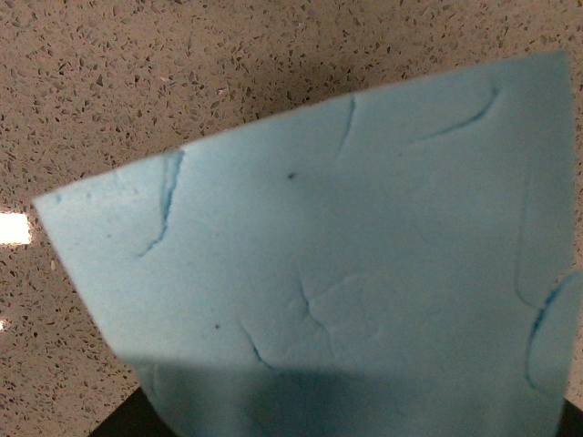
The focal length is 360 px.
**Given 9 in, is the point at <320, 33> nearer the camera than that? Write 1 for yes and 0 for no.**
1

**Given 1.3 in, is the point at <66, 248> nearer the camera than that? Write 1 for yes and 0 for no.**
0

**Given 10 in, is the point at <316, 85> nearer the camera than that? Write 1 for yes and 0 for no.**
1

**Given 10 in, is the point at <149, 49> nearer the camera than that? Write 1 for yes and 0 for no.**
1

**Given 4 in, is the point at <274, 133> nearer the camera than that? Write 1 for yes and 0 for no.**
1

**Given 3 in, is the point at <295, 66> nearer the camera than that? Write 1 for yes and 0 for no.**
0

